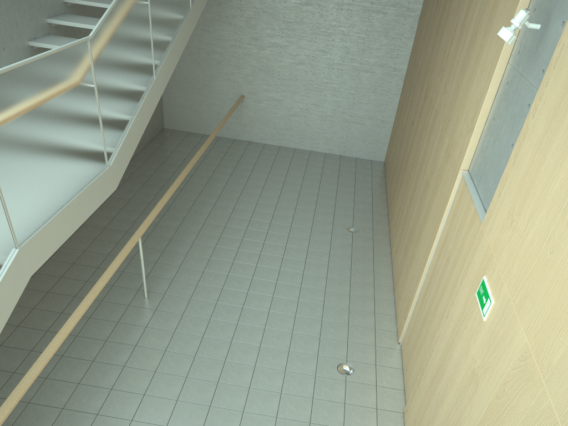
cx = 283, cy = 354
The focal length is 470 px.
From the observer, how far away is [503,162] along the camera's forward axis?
3319mm

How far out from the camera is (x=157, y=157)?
8.79 meters

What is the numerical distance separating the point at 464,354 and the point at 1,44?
5527 mm

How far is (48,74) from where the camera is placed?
3255 mm

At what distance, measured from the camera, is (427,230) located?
495 cm

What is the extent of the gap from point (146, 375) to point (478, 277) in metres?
3.18

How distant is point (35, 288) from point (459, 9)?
5727 mm

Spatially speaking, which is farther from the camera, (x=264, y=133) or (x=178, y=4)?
(x=264, y=133)

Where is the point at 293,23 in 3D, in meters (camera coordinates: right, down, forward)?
(0.16, -5.95, 8.46)

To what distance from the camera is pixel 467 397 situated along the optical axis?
3.08 meters

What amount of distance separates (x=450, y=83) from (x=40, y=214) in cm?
431

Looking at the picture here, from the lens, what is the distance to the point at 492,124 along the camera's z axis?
3683mm

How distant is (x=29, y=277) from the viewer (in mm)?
3389

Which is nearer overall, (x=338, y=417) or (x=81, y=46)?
(x=81, y=46)

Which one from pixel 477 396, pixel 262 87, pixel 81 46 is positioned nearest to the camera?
pixel 477 396

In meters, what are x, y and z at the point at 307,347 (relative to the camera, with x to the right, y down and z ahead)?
(0.26, -0.07, 5.28)

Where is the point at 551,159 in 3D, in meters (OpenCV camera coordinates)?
(1.40, -1.02, 2.46)

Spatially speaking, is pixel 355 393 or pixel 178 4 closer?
pixel 355 393

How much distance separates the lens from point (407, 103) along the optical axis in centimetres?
787

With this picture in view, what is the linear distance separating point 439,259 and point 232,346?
2298mm

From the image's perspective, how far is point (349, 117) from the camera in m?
9.38

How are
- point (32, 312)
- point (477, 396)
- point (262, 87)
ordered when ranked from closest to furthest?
point (477, 396), point (32, 312), point (262, 87)

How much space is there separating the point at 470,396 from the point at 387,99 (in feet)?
26.3
